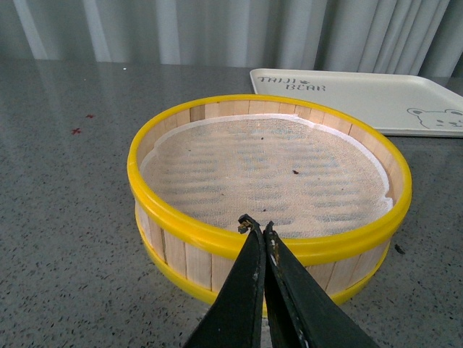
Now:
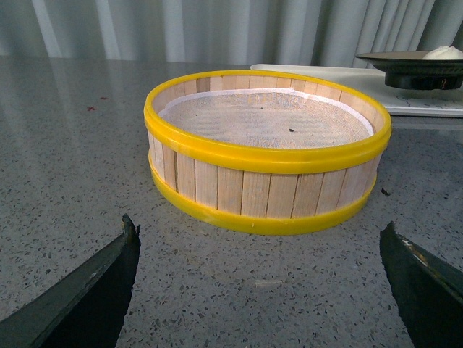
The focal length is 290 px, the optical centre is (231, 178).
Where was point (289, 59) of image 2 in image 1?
[292, 61]
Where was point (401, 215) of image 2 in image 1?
[419, 284]
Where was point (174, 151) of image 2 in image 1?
[161, 228]
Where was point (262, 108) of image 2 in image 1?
[262, 138]
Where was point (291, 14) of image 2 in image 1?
[294, 14]
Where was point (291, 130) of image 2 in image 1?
[295, 171]
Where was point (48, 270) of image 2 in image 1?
out of view
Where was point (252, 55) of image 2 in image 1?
[252, 56]
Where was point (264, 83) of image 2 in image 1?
[265, 109]
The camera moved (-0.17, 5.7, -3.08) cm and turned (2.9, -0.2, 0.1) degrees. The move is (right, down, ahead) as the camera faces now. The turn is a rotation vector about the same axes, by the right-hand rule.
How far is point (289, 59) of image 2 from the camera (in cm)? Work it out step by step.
Same point in image 1: (292, 61)
Lens distortion: small
Corrected for the turn = (292, 61) rotated by (-2.9, 0.2, -0.1) degrees = (292, 78)
Shift in y = 78 - 59 = 19 px
Pixels from centre = 78 - 178 = -100 px
Depth = (focal length × move down - pixels from centre × move ahead) / shift = (290 × 5.7 - (-100) × (-3.08)) / 19 = (1653 - 308) / 19 = 1345 / 19 = 70.8 cm
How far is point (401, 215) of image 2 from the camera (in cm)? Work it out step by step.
Same point in image 1: (419, 284)
Lens distortion: small
Corrected for the turn = (419, 284) rotated by (-2.9, 0.2, -0.1) degrees = (424, 301)
Shift in y = 301 - 215 = 86 px
Pixels from centre = 301 - 178 = 123 px
Depth = (focal length × move down - pixels from centre × move ahead) / shift = (290 × 5.7 - 123 × (-3.08)) / 86 = (1653 - (-378.84)) / 86 = 2031.84 / 86 = 23.6 cm
